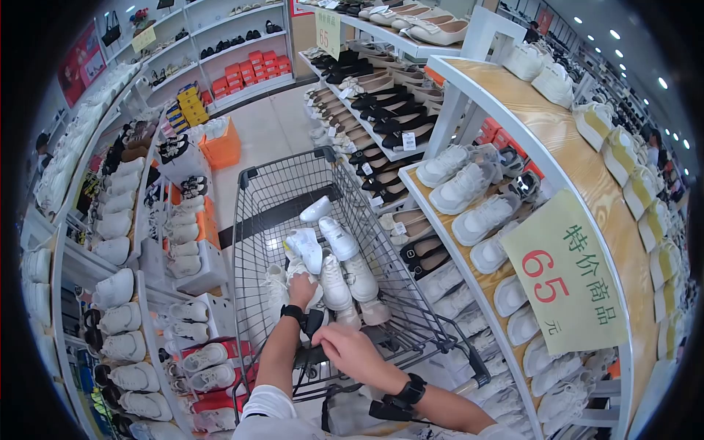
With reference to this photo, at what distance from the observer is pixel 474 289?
1.800 feet

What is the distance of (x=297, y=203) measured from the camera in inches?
63.02

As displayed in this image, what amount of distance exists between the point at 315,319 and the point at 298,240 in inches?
15.09

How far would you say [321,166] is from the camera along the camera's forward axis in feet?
2.794

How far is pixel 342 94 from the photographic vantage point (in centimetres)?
84.1

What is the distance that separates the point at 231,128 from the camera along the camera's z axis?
1472 millimetres

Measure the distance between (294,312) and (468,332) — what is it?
632 mm

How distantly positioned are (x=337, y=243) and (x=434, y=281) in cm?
38.9

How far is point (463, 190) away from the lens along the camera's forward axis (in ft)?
1.906

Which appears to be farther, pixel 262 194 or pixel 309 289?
pixel 262 194

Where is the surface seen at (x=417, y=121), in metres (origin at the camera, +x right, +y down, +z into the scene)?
(0.202, -0.397, 0.738)

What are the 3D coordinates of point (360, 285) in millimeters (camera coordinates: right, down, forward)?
(-8, 183, 731)

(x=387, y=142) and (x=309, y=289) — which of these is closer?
(x=309, y=289)

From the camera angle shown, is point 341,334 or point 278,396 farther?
point 341,334

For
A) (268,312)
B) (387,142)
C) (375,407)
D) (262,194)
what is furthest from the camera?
(262,194)

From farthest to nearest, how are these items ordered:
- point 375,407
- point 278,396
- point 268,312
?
point 268,312 > point 375,407 > point 278,396

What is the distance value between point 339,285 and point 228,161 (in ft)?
5.129

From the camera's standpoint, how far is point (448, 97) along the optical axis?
539 millimetres

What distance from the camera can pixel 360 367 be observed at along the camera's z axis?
28.2cm

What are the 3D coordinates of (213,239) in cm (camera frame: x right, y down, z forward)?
(-94.1, 5.7, 119.7)

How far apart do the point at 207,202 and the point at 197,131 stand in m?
0.686

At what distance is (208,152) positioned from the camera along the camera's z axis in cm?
140.9

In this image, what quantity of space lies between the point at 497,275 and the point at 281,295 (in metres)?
0.668
